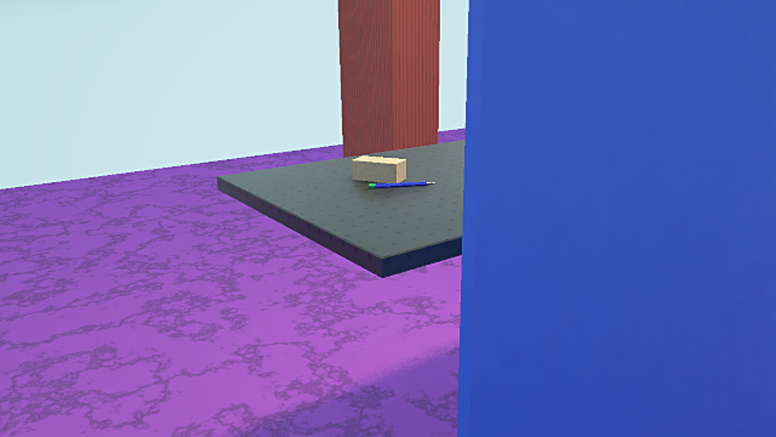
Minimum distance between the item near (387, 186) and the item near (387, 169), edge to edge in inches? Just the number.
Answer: 0.7
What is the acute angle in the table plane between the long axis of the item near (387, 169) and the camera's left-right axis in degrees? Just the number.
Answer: 25
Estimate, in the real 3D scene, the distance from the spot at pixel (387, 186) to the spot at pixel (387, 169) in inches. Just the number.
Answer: 1.7
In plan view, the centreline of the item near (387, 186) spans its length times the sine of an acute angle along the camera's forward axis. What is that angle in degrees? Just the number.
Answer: 9
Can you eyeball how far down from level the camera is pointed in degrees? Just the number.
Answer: 17
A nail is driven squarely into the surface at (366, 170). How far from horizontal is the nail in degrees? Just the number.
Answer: 0
